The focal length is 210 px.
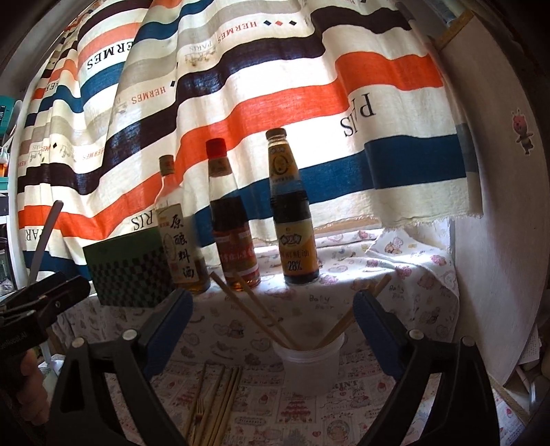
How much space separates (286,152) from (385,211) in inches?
6.46

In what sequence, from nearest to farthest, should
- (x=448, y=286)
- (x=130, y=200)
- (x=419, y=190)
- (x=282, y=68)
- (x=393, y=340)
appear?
(x=393, y=340)
(x=419, y=190)
(x=448, y=286)
(x=282, y=68)
(x=130, y=200)

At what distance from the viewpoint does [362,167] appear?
0.316m

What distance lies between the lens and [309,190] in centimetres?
35.1

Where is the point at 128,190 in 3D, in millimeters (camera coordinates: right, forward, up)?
(-313, 370, 89)

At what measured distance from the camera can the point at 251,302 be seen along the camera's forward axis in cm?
31.1

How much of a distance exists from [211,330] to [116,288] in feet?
0.661

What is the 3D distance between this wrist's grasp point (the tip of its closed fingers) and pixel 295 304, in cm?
19.1

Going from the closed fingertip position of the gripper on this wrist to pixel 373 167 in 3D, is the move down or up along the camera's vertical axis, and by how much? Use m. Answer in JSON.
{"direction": "up", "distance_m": 0.120}

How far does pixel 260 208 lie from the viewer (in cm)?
35.3

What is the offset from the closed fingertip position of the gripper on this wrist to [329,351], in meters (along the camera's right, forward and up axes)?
(0.067, 0.089, -0.109)

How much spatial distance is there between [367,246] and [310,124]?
0.254 metres

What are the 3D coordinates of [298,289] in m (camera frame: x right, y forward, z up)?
(0.038, 0.307, -0.087)

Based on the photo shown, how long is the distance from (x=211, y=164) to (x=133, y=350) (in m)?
0.311

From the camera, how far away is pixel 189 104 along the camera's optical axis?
12.52 inches

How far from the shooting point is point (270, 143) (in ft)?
0.994

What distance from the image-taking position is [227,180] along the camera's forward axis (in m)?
0.330

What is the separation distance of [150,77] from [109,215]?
32.6 cm

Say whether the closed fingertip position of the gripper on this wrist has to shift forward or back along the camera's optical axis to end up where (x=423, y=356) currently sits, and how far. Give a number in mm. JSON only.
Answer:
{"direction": "back", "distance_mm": 78}

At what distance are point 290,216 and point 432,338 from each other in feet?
1.234

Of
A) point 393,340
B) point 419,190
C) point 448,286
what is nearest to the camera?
point 393,340

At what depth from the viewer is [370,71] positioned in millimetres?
201

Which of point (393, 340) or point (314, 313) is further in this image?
point (314, 313)

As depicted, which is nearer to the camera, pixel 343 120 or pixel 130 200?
pixel 343 120

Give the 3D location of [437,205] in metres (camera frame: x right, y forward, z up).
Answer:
(0.218, 0.217, 0.035)

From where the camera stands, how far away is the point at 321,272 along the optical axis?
0.350m
